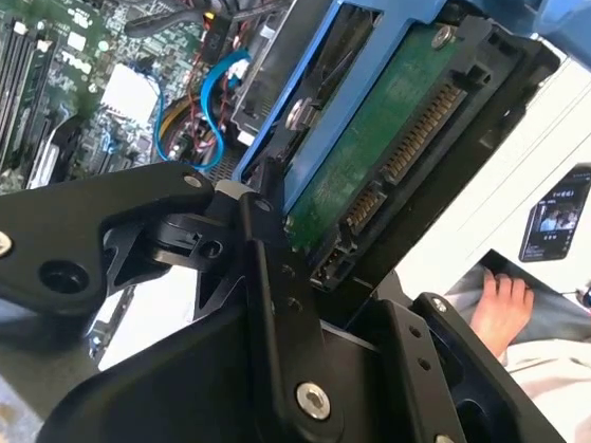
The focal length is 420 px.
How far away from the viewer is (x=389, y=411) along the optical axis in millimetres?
83

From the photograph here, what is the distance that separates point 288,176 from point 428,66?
6.3 cm

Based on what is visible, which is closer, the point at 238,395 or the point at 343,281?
the point at 238,395

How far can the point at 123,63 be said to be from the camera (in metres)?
0.372

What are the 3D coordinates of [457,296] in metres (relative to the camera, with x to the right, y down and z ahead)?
(0.292, 0.135, 0.763)

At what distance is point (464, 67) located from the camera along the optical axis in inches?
3.53

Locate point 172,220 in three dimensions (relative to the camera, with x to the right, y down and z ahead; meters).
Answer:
(-0.030, 0.000, 0.102)

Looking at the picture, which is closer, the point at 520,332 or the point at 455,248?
the point at 455,248

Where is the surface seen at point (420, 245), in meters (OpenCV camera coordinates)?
(0.151, 0.029, 0.511)

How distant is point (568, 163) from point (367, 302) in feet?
1.487

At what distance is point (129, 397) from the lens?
0.199 feet

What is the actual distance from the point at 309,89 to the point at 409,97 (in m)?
0.077

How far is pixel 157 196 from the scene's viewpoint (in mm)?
96

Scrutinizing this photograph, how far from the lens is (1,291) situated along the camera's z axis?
60mm

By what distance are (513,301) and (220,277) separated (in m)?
0.704

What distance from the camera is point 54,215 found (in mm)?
76

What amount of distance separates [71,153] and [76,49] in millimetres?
99

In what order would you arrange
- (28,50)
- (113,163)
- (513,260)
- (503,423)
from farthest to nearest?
(513,260), (113,163), (28,50), (503,423)

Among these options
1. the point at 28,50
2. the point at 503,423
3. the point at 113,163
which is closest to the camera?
the point at 503,423

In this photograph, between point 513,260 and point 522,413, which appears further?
point 513,260

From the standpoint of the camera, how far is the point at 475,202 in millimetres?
482

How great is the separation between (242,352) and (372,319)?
44mm

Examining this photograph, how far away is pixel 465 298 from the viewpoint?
30.25 inches
